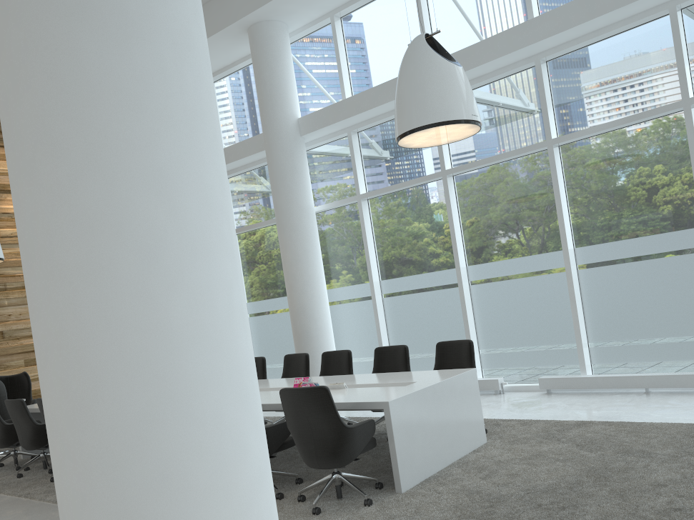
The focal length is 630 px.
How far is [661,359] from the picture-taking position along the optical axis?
745cm

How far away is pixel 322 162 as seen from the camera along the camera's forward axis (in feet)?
35.5

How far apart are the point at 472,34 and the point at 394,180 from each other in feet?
7.64

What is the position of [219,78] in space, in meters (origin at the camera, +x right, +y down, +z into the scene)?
(-2.42, -3.42, 12.25)

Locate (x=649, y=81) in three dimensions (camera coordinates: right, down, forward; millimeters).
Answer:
(3479, -2045, 7445)

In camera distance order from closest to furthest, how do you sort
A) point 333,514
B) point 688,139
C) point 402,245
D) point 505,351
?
point 333,514 < point 688,139 < point 505,351 < point 402,245

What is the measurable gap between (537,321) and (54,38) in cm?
764

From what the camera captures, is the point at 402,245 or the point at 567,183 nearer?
the point at 567,183

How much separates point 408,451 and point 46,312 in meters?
3.75

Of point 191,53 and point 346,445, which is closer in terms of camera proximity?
point 191,53

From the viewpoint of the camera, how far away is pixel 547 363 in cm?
841

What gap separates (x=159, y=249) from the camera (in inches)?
69.7

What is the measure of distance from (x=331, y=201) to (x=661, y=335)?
549cm

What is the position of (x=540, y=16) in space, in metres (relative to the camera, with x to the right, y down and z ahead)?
(2.30, -2.88, 7.72)

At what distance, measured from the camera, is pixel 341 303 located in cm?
1069

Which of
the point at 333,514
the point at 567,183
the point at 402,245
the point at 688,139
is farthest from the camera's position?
the point at 402,245

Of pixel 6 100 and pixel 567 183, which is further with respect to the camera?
pixel 567 183

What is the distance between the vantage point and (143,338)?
1723mm

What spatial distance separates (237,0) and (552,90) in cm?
509

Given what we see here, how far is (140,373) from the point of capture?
1.71m

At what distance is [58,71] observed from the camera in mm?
1760

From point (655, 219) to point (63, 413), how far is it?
7.25 m

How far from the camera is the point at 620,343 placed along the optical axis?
777 cm
